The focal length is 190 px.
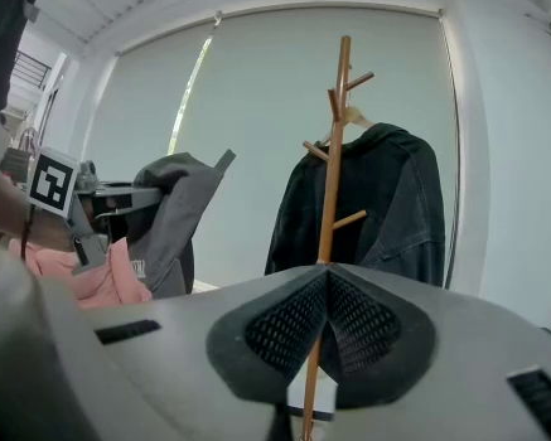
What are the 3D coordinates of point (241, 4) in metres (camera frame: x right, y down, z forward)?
(-0.411, -1.638, 0.945)

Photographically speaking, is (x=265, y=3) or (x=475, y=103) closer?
(x=475, y=103)

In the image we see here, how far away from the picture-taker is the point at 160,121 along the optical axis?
1.289 metres

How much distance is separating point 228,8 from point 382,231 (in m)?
1.953

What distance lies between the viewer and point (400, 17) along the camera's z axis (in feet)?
2.030

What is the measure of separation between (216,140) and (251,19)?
102.8cm

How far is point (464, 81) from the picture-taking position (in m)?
0.504

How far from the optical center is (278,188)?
0.998 meters

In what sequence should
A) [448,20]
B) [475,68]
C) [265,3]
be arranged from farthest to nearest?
[265,3] > [448,20] > [475,68]

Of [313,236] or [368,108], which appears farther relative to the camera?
[368,108]

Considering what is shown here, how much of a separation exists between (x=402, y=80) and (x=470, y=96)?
399mm

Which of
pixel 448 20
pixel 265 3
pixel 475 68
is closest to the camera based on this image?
pixel 475 68

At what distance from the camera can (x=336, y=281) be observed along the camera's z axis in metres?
0.106

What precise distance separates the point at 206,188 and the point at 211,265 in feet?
3.255

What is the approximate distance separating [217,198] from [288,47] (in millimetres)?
1053

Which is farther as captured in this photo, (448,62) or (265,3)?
(265,3)

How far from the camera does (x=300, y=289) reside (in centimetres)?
9.6

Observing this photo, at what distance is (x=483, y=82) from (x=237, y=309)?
120.0 centimetres

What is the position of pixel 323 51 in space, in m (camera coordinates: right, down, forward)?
(0.236, -1.016, 0.838)

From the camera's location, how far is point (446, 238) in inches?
29.36

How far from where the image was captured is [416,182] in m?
0.268

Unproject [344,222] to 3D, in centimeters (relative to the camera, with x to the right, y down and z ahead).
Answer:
(17.0, 0.9, 45.6)

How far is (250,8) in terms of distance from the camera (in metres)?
0.953
